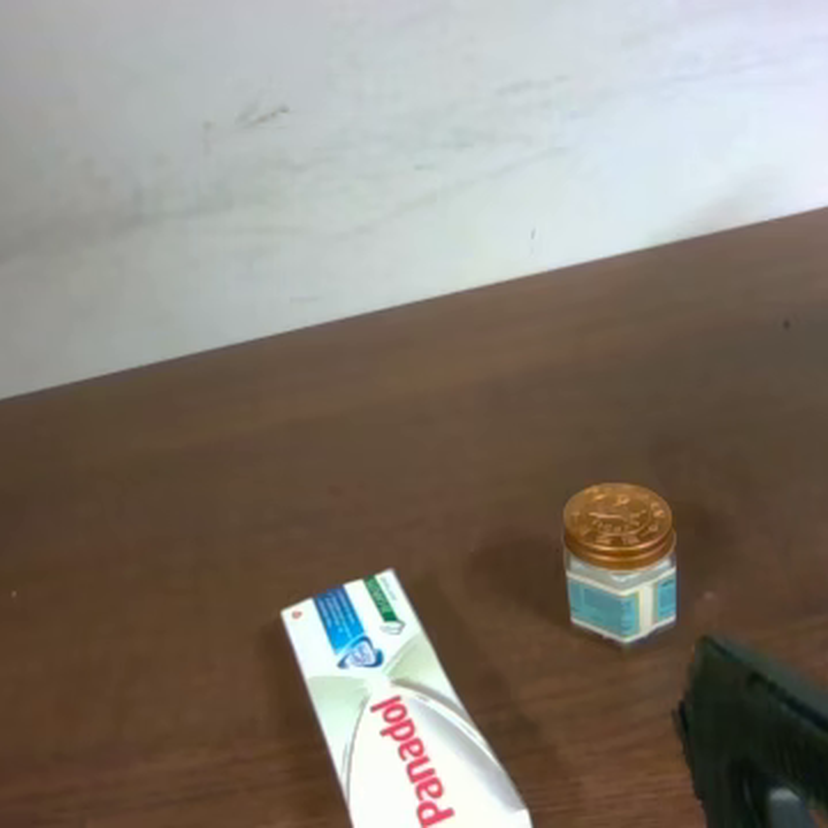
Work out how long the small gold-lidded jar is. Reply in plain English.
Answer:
Tip to tip, the small gold-lidded jar measures about 0.061 metres.
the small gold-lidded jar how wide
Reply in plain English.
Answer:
The estimated width of the small gold-lidded jar is 0.039 metres.
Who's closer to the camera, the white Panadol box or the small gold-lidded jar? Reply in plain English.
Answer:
For the white Panadol box versus the small gold-lidded jar, closer to the camera is the white Panadol box.
